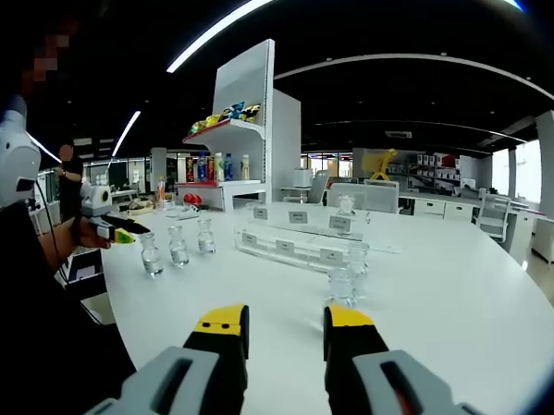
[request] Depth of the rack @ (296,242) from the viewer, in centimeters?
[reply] 43.7 cm
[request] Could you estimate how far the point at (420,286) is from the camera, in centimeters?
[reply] 28.4 cm
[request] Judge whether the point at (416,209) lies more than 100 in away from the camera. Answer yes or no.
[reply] No
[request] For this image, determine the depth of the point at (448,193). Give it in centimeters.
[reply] 407.0 cm
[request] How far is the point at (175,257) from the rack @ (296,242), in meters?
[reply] 0.291 m
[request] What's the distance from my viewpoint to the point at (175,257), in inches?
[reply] 16.0 in
